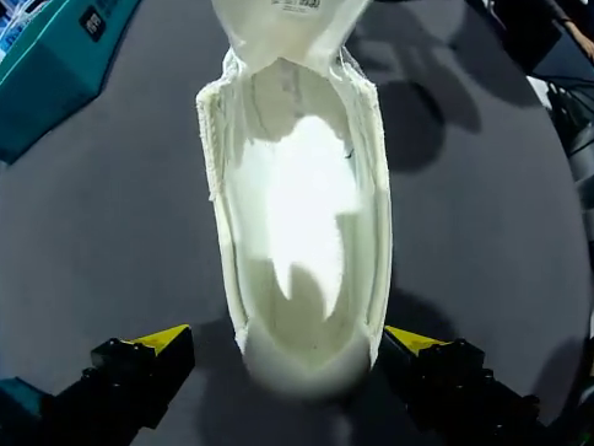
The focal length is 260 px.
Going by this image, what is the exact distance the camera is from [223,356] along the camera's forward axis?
0.18 m

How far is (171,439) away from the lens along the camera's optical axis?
6.42 inches

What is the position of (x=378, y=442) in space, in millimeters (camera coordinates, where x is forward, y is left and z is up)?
(155, -70, -187)

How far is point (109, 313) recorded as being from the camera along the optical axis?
19.1cm

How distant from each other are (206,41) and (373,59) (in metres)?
0.20

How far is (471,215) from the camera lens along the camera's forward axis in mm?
188

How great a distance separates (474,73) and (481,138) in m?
0.10

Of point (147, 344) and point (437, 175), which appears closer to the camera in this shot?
point (147, 344)

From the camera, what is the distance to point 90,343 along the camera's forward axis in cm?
18.6

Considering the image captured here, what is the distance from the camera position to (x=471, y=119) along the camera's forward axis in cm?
20.7

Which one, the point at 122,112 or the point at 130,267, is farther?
the point at 122,112

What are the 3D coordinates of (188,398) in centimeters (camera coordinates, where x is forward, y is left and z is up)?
(17.3, 9.5, -15.0)

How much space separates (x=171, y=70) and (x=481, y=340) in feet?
1.39

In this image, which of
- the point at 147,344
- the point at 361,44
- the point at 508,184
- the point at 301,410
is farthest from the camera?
the point at 361,44

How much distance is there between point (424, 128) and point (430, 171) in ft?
0.14

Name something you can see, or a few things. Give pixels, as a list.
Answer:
- shoe (300,177)

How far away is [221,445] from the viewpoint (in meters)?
0.16

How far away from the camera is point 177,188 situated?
0.21 metres
